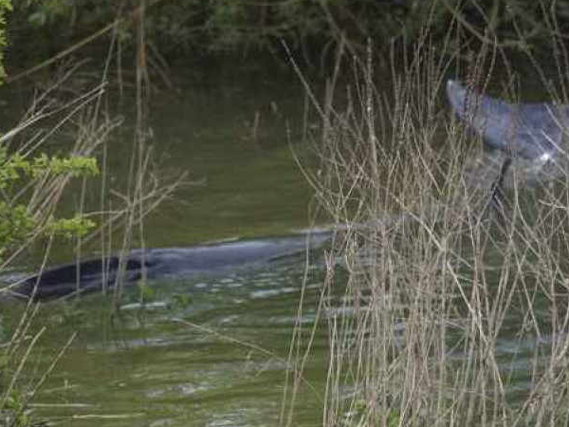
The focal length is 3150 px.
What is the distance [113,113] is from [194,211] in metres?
9.50

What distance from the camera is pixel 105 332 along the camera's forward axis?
1848cm

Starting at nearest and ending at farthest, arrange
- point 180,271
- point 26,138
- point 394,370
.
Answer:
point 394,370, point 180,271, point 26,138

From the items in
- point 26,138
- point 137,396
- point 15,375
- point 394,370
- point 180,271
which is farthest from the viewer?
point 26,138

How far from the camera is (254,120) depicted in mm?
34186

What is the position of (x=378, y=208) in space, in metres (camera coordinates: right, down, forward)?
(0.29, -0.02, 9.76)

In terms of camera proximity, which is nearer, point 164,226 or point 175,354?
point 175,354

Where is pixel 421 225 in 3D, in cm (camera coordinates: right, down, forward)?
(41, 4, 952)

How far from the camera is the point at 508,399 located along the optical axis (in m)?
14.7

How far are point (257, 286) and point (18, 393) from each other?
647cm

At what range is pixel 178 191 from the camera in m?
26.9

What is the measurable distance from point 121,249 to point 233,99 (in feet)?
56.0

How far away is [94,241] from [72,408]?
7.68 m

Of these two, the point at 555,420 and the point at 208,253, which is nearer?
the point at 555,420

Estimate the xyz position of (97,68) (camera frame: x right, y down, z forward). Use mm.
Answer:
(-2356, -1819, 39601)

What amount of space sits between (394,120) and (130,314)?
917cm

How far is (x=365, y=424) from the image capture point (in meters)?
9.46

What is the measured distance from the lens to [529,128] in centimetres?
1346

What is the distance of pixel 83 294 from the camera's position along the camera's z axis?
20010 mm

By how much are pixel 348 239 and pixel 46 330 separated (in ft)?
29.4

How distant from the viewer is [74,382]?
16.5 metres

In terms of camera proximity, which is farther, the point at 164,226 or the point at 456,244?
the point at 164,226

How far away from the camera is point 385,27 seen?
37.8 meters
